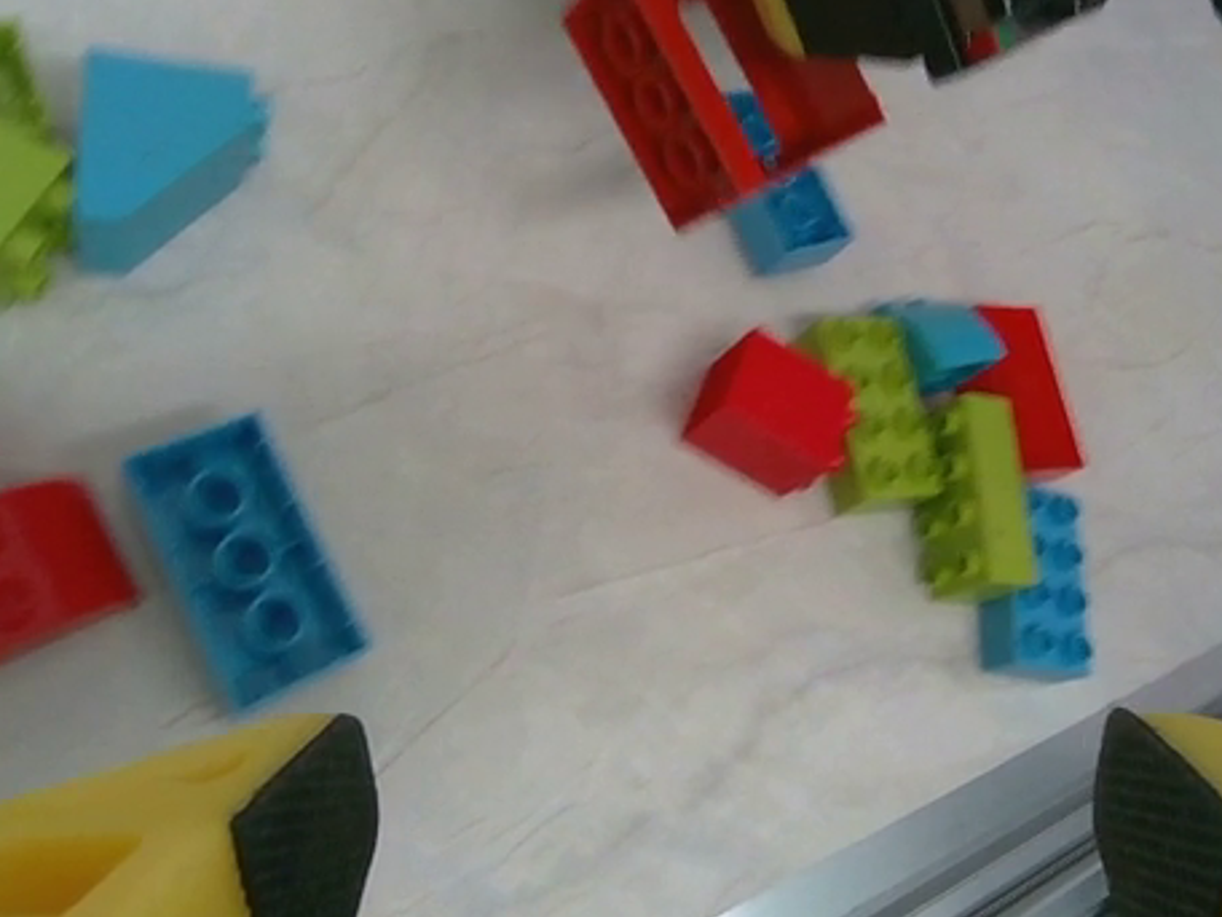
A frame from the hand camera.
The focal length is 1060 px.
Which way, leftward or rightward in the camera's view, must the lime green lego at pixel (976, 545) be slid to knock into the blue brick at pixel (234, 537)? Leftward.
Swiping on a touchscreen showing this image from the lime green lego at pixel (976, 545) straight over to the blue brick at pixel (234, 537), would the swipe go left or right? Left.
